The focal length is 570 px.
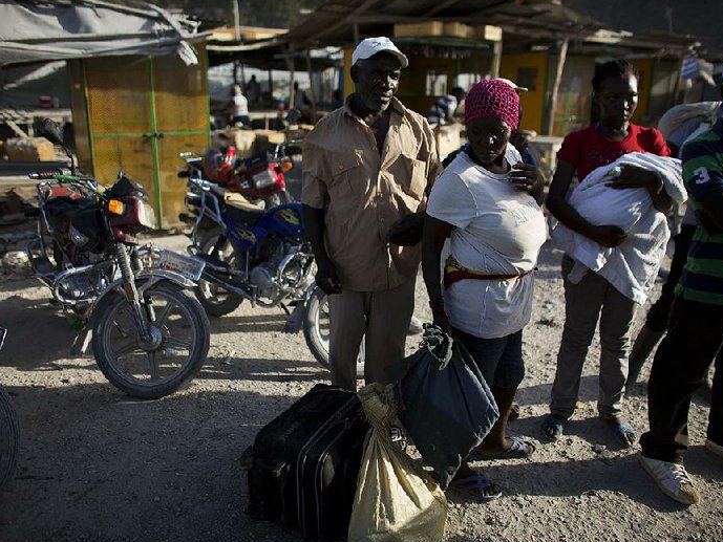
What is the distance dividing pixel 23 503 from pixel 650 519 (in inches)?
112

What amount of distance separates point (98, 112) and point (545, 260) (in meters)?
5.65

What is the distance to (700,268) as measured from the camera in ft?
8.23

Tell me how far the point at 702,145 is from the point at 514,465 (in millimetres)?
1733

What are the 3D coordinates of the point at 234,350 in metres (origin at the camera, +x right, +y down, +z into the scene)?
(-0.94, 0.59, 4.26)

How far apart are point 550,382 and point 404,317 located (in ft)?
4.95

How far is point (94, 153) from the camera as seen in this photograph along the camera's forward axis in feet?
23.2

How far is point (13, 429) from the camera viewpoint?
2509mm

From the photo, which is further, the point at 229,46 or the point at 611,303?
the point at 229,46

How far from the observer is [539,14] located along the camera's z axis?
33.0 ft

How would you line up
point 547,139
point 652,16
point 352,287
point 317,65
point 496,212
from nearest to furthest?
point 496,212 < point 352,287 < point 547,139 < point 317,65 < point 652,16

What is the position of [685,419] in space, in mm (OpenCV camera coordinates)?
(1562, 718, 2734)

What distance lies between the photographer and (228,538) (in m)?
2.41

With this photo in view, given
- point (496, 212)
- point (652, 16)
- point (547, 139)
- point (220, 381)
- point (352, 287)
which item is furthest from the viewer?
point (652, 16)

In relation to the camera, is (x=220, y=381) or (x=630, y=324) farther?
(x=220, y=381)

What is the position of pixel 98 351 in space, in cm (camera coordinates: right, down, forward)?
(-156, 48, 341)

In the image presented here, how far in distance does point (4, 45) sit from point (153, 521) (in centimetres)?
608

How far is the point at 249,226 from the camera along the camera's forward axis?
4.41 metres

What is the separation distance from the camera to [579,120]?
14.3 meters

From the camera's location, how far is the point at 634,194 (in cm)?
269

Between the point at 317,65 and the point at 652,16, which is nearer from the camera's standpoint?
the point at 317,65

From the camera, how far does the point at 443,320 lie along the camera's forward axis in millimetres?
2336

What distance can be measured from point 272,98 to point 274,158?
17.9 metres
